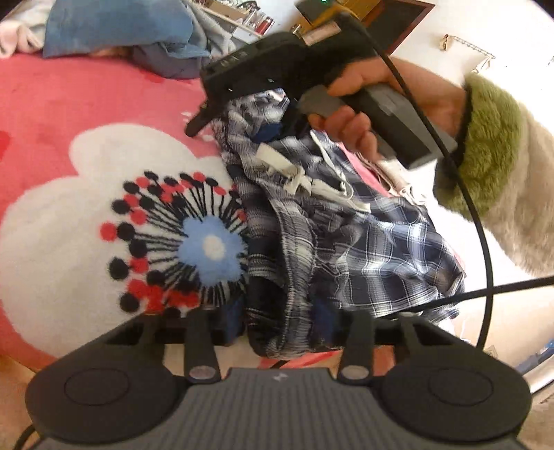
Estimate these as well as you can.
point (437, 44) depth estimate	1.327 m.
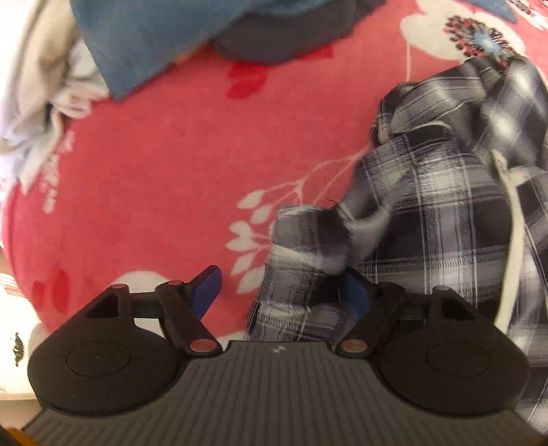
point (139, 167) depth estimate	0.204 m.
